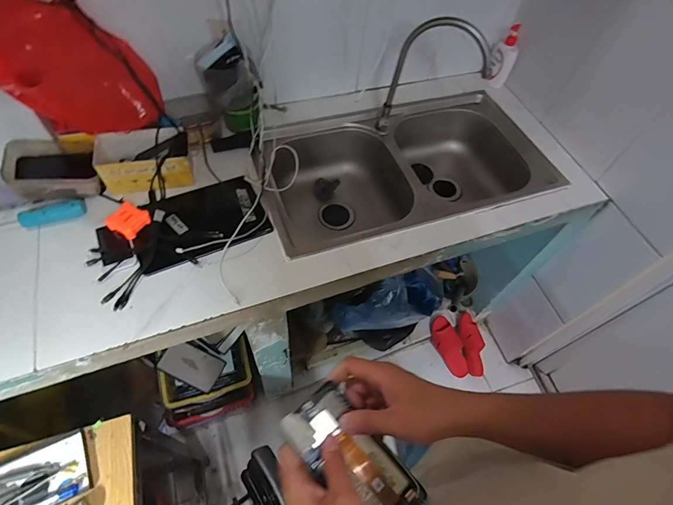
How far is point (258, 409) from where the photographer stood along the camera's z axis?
1.344 metres

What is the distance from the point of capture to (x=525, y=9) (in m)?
1.098

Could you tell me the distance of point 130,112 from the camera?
0.824 m

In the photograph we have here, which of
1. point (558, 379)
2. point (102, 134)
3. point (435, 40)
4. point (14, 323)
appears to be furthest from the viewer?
point (558, 379)

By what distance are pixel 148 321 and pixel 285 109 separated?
649 mm

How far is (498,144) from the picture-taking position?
1091mm

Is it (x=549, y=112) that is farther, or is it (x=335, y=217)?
(x=549, y=112)

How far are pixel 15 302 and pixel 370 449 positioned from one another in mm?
728

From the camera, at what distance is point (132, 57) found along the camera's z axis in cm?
80.0

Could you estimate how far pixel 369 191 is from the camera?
1095 mm

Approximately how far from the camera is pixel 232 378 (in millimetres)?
1092

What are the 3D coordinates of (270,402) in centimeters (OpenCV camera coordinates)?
(-23.3, 53.3, 133.5)

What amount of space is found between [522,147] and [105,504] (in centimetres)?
121.6

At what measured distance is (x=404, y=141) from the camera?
1.219 meters

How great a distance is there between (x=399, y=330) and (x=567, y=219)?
64.1cm

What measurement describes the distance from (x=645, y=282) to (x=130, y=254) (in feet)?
4.076

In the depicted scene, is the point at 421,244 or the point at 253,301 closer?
the point at 253,301

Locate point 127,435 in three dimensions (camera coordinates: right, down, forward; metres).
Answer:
(-0.377, 0.331, 0.680)

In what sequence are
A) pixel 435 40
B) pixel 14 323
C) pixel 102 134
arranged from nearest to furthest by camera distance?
1. pixel 14 323
2. pixel 102 134
3. pixel 435 40

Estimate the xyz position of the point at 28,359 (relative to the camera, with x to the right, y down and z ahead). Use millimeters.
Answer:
(-554, 193, 676)

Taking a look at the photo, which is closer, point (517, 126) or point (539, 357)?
point (517, 126)

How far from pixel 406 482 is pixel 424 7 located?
133.8 cm

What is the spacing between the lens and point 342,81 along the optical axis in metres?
1.062
